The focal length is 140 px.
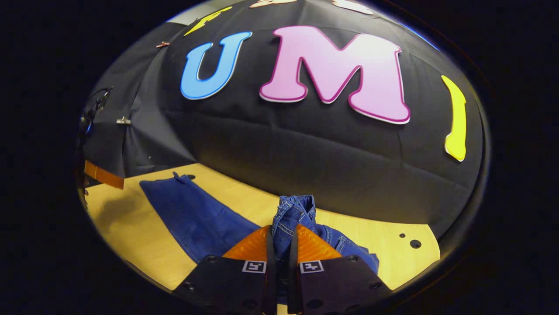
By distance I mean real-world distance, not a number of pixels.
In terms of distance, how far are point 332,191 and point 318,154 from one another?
0.430ft

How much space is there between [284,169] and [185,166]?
1.633 ft

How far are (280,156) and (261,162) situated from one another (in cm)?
7.0

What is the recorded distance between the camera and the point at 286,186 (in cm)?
42.5

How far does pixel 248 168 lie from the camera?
46.1 centimetres

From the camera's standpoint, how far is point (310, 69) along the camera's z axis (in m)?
0.253

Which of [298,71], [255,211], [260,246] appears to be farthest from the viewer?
[255,211]

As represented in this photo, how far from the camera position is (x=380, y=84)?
0.204 meters

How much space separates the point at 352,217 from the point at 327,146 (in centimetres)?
28.1

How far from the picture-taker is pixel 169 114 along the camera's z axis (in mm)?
530

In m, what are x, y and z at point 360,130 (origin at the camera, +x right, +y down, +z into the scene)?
(0.175, -0.077, 0.266)

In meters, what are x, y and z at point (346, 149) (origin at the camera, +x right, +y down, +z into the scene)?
(0.153, -0.030, 0.297)

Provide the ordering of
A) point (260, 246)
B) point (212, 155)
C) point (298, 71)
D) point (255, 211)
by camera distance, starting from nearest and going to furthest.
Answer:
point (260, 246) → point (298, 71) → point (255, 211) → point (212, 155)

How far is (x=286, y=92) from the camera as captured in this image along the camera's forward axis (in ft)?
0.969

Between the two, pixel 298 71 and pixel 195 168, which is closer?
pixel 298 71

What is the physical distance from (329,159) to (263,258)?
0.297m

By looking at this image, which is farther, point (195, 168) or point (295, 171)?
point (195, 168)

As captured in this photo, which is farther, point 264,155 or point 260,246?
point 264,155

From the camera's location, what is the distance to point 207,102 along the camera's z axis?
392 millimetres

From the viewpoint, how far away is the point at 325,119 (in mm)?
289

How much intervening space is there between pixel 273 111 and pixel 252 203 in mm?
306

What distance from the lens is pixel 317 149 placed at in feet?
1.074

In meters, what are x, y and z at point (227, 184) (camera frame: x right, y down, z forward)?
(-0.198, 0.100, 0.494)
